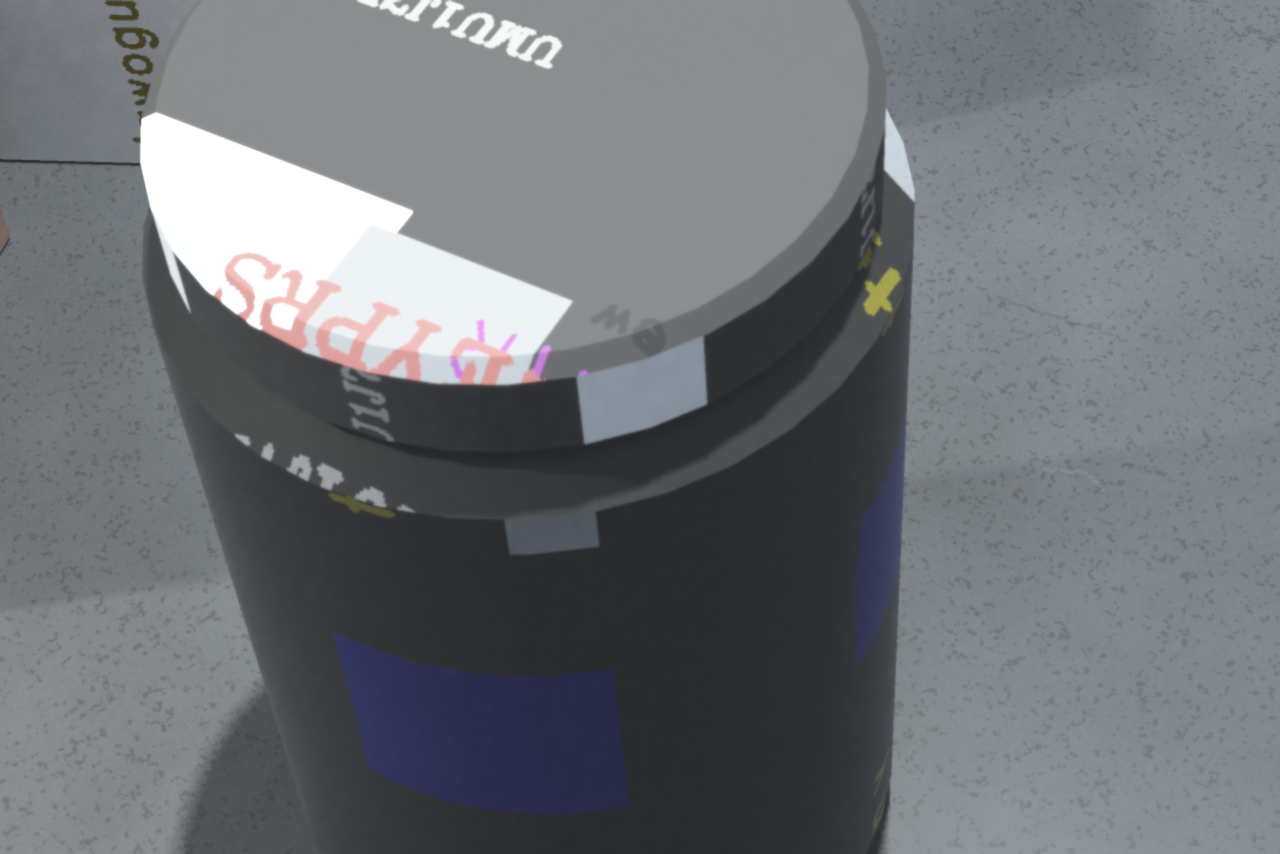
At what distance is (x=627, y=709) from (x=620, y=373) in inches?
2.22

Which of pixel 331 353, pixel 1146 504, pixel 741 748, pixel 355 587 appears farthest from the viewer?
pixel 1146 504

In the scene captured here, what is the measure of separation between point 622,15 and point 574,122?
17mm

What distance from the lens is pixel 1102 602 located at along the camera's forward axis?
0.41 meters

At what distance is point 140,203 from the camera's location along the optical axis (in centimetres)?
47.3

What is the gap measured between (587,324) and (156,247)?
6.2 centimetres

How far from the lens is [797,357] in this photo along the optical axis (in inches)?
10.85

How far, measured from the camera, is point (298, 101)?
0.28 meters

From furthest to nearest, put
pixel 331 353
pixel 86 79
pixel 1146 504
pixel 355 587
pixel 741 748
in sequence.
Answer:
pixel 86 79 → pixel 1146 504 → pixel 741 748 → pixel 355 587 → pixel 331 353

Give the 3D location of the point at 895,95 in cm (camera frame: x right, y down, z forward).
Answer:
(4.8, -6.2, 48.0)

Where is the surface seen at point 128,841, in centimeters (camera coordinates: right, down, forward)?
(-7.8, 6.3, 38.9)

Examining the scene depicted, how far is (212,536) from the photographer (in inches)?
16.70

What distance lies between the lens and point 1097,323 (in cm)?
44.2

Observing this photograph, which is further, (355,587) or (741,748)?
(741,748)

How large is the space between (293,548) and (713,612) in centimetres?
4.8

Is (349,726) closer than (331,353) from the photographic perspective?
No

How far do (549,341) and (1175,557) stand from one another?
0.599 ft

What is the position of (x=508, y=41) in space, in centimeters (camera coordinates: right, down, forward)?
(-1.5, -4.3, 28.6)

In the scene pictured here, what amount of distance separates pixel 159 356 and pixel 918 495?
0.14 metres

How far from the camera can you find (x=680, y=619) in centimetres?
28.9

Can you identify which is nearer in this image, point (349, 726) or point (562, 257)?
point (562, 257)

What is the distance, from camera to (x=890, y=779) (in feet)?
1.27

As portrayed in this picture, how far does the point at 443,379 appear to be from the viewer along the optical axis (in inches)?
10.14
